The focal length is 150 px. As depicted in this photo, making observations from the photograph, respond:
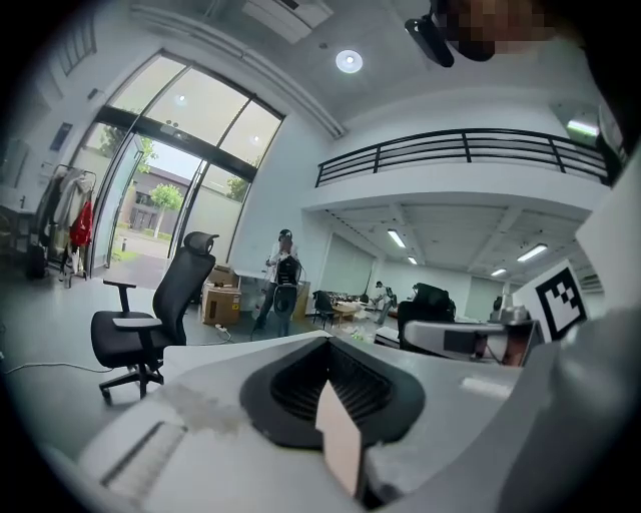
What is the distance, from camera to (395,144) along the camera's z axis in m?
2.118

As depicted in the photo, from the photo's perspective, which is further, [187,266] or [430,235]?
[430,235]

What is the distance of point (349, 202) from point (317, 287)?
7.284ft

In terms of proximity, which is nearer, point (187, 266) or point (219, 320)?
point (187, 266)

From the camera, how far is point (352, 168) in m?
2.682

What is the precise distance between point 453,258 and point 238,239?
5.775 m

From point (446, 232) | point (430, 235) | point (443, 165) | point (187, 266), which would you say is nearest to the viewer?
point (187, 266)

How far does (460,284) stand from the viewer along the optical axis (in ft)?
12.151

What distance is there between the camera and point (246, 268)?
2539 mm

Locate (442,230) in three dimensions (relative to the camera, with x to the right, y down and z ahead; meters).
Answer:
(2.506, -0.636, 2.716)

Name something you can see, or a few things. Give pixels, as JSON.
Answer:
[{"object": "person", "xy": [282, 270]}]

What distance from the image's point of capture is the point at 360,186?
7.324ft

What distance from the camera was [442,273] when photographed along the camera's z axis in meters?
4.129

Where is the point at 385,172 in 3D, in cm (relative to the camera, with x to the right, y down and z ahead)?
(90.0, -131.3, 197.7)

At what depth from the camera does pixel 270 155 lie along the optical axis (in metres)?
2.520

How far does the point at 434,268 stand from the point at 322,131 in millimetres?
5207

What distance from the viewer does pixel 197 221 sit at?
2.052 meters

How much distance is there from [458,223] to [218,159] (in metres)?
4.484
